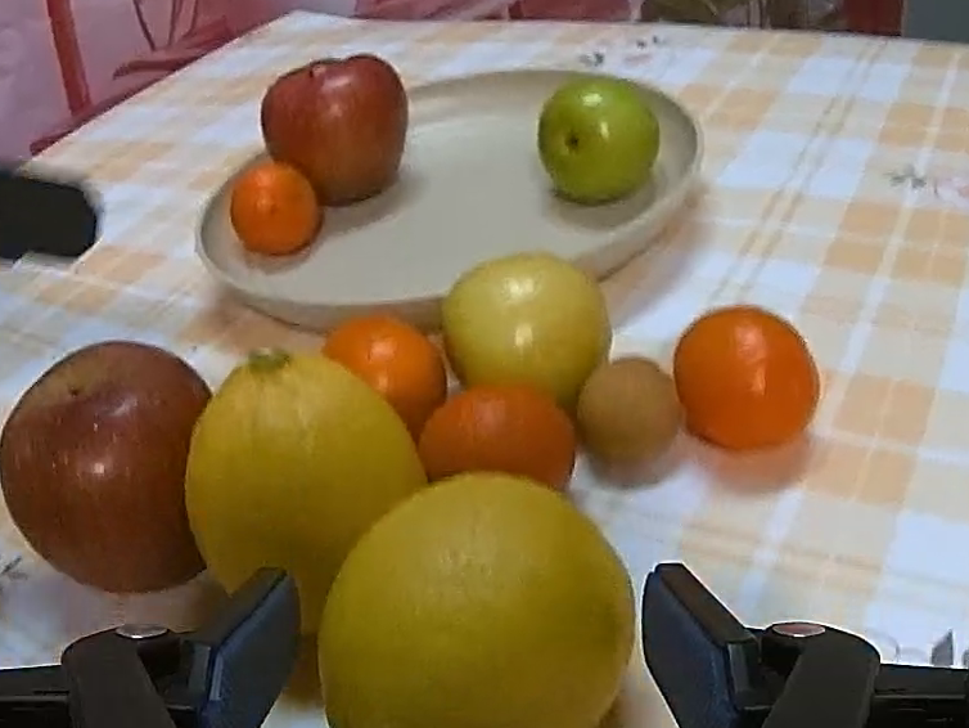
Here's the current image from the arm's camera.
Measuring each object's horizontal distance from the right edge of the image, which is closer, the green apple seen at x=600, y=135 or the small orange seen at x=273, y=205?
the green apple
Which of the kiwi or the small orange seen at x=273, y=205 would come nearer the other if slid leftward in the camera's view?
the kiwi
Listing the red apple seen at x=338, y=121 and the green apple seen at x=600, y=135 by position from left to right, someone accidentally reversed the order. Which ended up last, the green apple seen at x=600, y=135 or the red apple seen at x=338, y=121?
the red apple
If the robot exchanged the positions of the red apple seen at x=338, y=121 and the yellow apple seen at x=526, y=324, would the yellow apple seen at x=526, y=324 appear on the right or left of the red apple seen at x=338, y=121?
left
